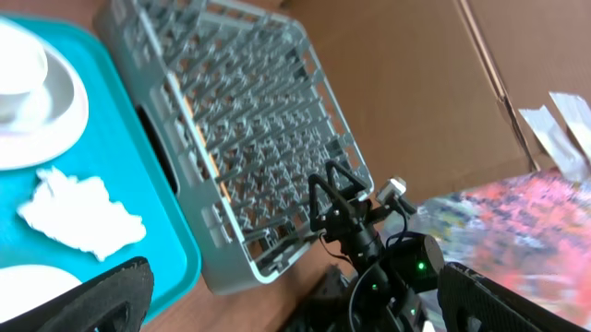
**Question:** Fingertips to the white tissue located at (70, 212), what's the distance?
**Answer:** Close to 33.6 cm.

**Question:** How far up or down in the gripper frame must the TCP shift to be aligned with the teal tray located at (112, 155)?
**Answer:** Move the gripper 9.4 cm down.

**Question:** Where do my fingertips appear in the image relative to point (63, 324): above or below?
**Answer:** In the image, the fingertips are above point (63, 324).

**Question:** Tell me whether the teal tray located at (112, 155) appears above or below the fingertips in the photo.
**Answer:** The teal tray located at (112, 155) appears above the fingertips in the photo.

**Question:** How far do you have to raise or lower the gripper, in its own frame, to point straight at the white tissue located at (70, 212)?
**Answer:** Go 11.5 cm down.

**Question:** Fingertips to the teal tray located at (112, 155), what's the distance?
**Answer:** Close to 40.8 cm.

